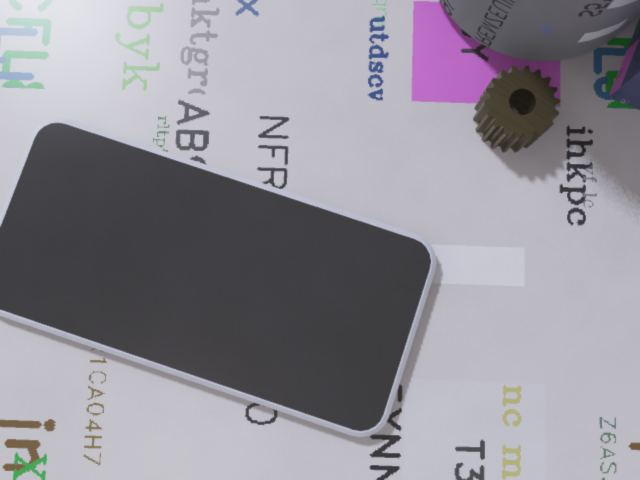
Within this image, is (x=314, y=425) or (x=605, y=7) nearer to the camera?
(x=605, y=7)

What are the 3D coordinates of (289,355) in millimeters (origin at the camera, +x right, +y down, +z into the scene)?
(-10, 38, 258)

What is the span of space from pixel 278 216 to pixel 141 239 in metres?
0.05

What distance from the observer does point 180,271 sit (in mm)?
261

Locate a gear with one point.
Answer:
(523, 100)

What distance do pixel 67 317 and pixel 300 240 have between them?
0.263 ft

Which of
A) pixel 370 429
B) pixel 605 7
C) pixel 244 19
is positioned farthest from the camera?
pixel 244 19

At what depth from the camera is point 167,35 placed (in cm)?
28.0

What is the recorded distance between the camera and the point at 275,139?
27.5cm

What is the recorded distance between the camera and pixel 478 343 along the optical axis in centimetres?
26.6

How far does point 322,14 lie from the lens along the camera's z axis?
280 millimetres

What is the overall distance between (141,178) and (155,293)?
3.9cm

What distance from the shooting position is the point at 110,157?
266mm

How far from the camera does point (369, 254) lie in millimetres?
262

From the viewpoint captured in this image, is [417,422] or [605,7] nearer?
[605,7]

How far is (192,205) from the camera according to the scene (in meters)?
0.26

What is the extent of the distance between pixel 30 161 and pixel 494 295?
0.16 meters

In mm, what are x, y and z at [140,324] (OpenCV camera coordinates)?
(-59, 28, 259)
